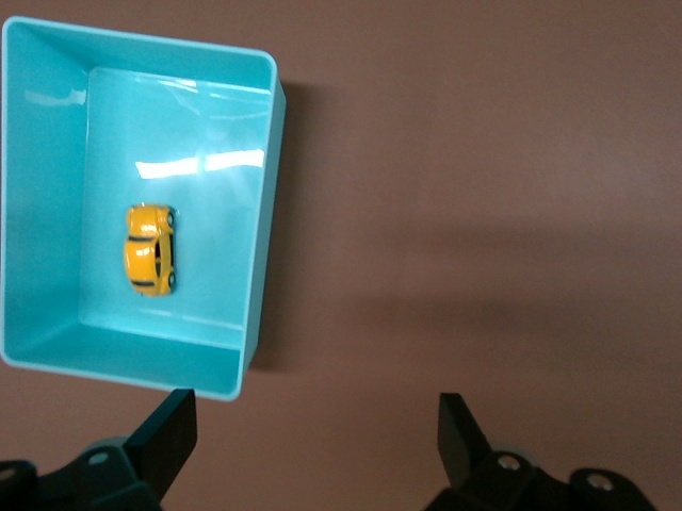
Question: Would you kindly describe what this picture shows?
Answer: The picture shows a small yellow toy car inside a glossy light blue bin on a brown surface, with black gripper fingers at the bottom edge.

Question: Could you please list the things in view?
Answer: In view are a light blue plastic bin, a small yellow toy car, a brown surface and two black gripper fingers.

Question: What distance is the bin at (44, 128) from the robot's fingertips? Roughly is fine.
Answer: The bin at (44, 128) is 43 centimeters away.

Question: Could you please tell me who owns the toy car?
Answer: Sorry, the photo can't tell.

